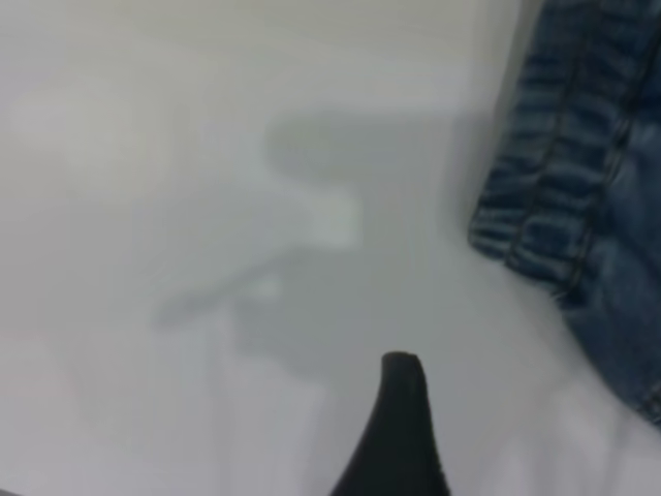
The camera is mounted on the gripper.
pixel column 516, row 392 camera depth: 9 inches.
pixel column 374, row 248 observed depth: 9 inches.
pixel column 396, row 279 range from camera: 9 inches.
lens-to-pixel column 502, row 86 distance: 9 inches.
